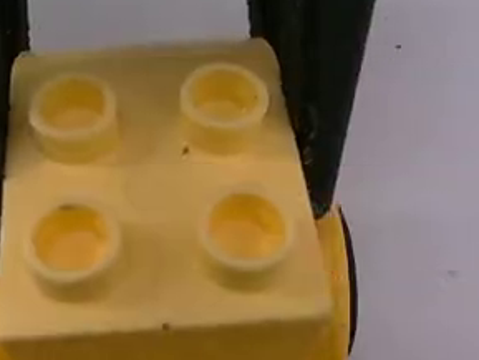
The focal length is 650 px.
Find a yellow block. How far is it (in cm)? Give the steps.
Position in the image: (161, 266)
Opposite edges: (2, 229), (308, 208)
Apparent span = √((308 - 2)² + (229 - 208)²) = 307 px
True span ≈ 3.2 cm
Distance = focal length × true span / apparent span = 650 × 3.2 / 307 = 6.8 cm
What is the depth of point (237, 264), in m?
0.062
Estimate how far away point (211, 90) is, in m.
0.073
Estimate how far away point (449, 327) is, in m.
0.112
